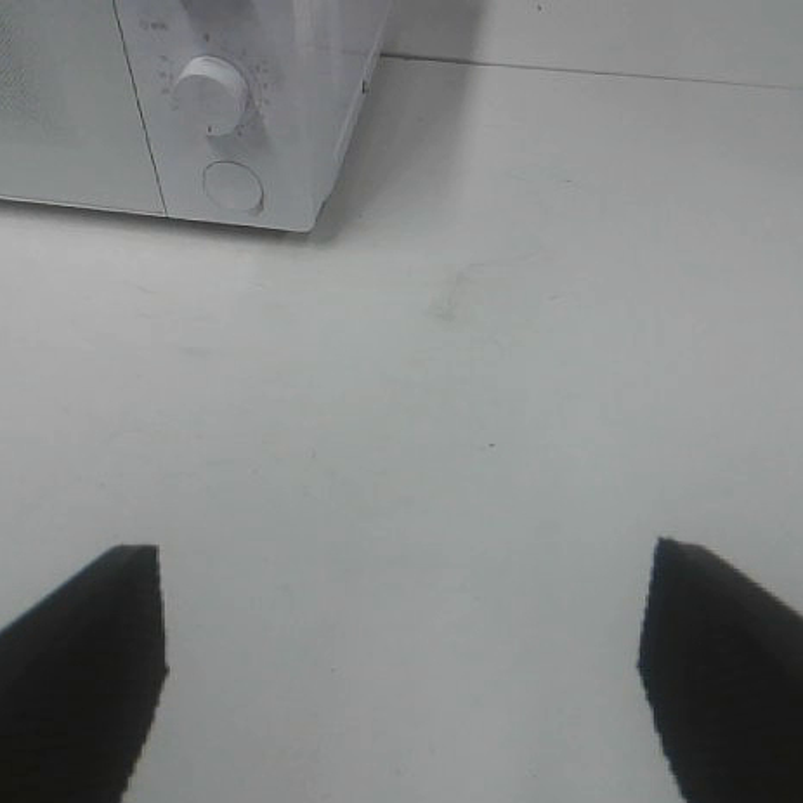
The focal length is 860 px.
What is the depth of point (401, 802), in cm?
33.1
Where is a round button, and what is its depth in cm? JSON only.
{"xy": [210, 91], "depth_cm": 44.5}
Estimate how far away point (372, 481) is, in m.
0.427
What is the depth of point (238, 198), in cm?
51.6
